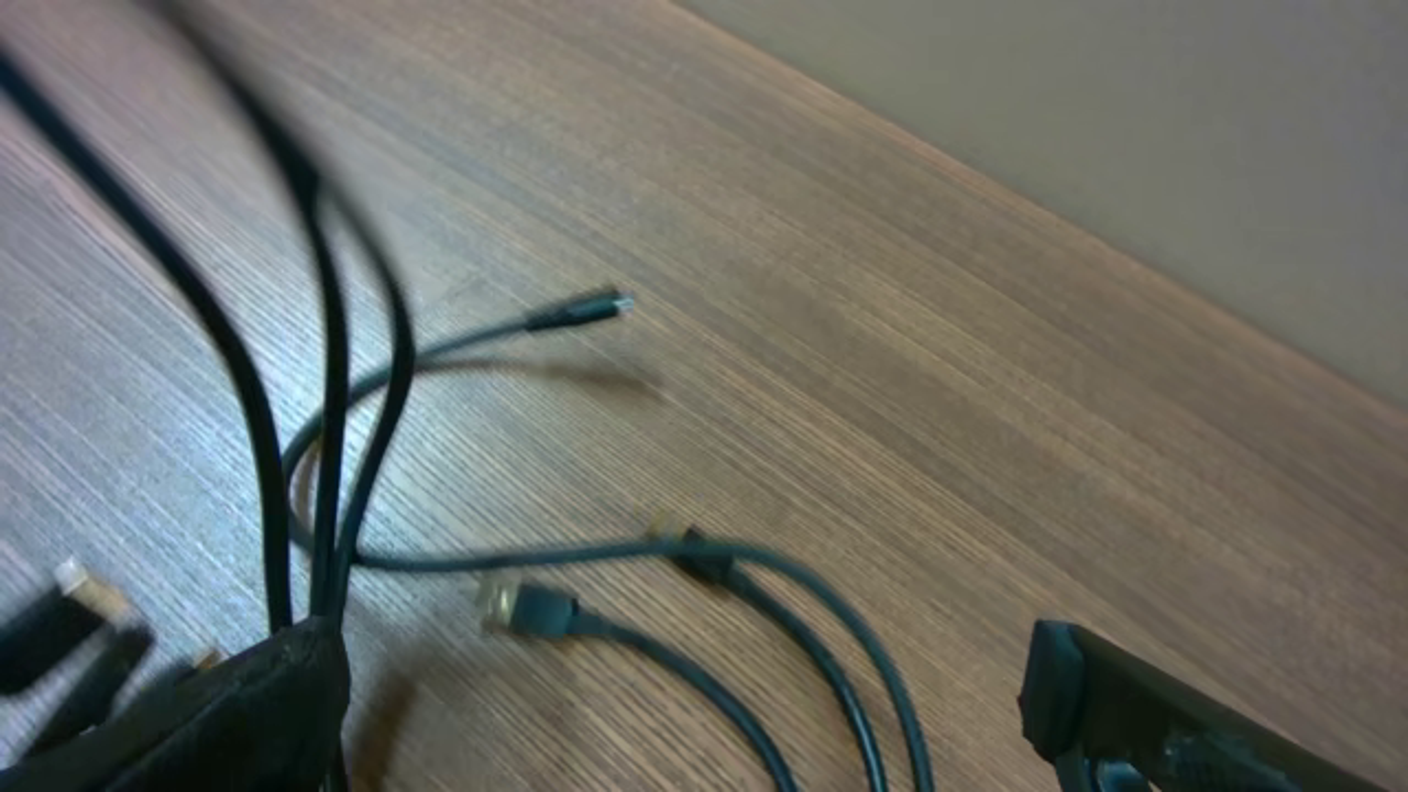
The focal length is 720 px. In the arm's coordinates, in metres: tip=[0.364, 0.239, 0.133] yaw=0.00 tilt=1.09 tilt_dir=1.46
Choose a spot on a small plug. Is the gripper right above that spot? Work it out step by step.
Small plug: pixel (595, 306)
Where the gripper would land: below the image
Error right in the image ≈ -0.020 m
Error up in the image ≈ 0.188 m
Image right, in the arm's axes = (cos(yaw), sin(yaw)) = (cos(0.00), sin(0.00)) = (1.000, 0.000)
Image up, in the arm's axes = (-sin(yaw), cos(yaw)) = (0.000, 1.000)
Move = error right × image right + error up × image up = -0.020 × (1.000, 0.000) + 0.188 × (0.000, 1.000) = (-0.020, 0.188) m
Target = tip + move = (0.364, 0.239) + (-0.020, 0.188) = (0.344, 0.427) m
Distance to move = √((-0.020)² + 0.188²) = 0.189 m
Lined up (within 0.02 m)? 0.189 ≥ 0.02, so no
